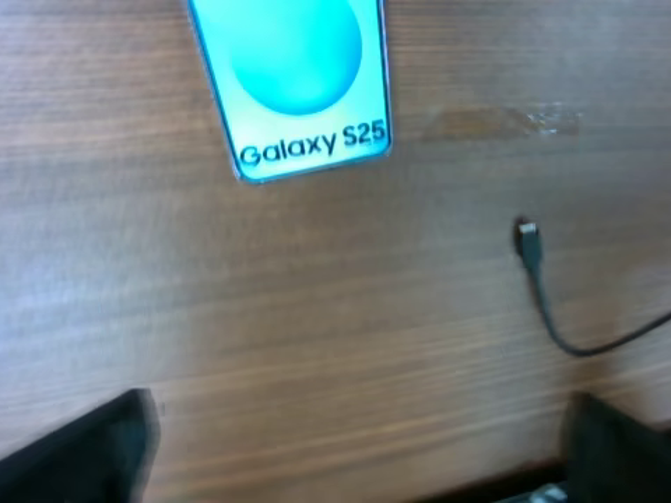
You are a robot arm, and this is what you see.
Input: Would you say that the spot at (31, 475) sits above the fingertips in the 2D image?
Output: no
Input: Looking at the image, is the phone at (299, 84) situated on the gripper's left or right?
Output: left
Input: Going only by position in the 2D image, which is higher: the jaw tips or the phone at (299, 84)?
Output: the phone at (299, 84)
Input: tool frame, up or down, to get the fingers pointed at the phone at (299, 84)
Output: up
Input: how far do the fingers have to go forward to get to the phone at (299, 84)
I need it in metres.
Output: 0.120 m
